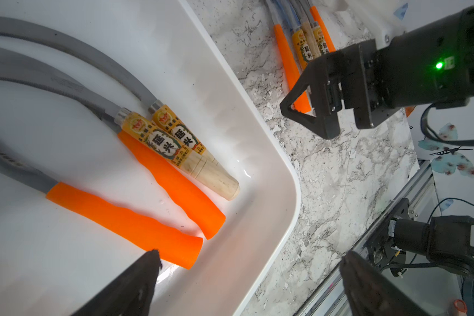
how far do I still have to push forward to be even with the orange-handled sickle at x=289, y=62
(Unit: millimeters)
Around 277 mm

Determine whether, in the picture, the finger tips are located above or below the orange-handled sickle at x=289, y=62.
Below

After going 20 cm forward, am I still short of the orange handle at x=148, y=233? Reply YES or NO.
NO

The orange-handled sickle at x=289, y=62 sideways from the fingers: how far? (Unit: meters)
0.073 m to the right

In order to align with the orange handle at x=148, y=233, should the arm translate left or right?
Left

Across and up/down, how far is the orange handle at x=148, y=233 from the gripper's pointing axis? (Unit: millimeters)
99 mm to the left; 65 mm down

